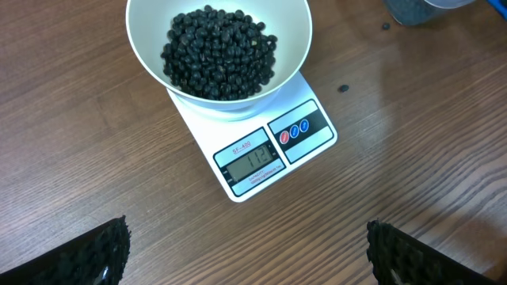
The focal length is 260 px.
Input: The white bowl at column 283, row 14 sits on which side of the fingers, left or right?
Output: right
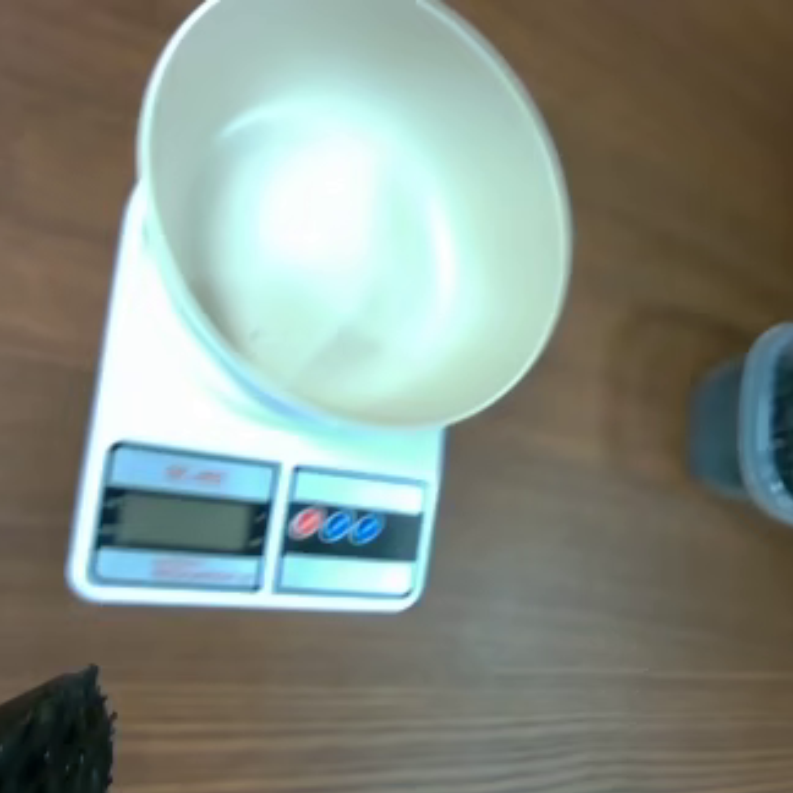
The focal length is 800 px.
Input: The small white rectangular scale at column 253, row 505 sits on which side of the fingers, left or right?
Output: left
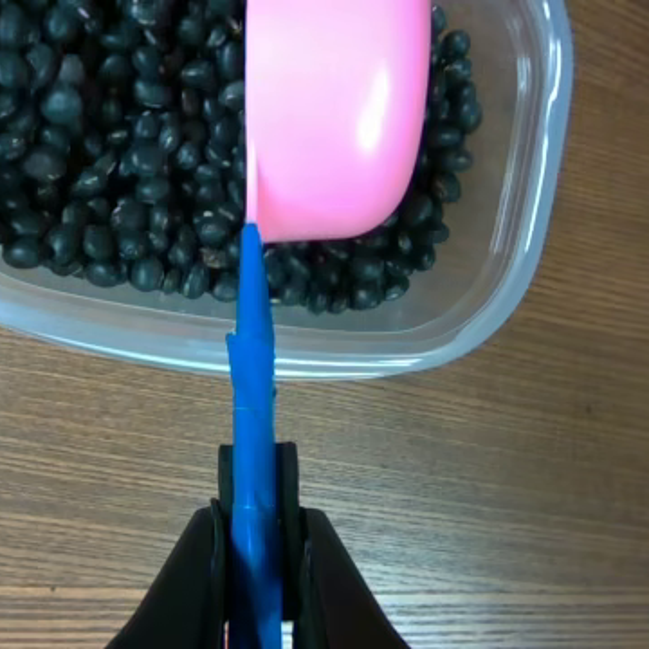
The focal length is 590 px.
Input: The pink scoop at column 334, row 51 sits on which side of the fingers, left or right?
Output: right
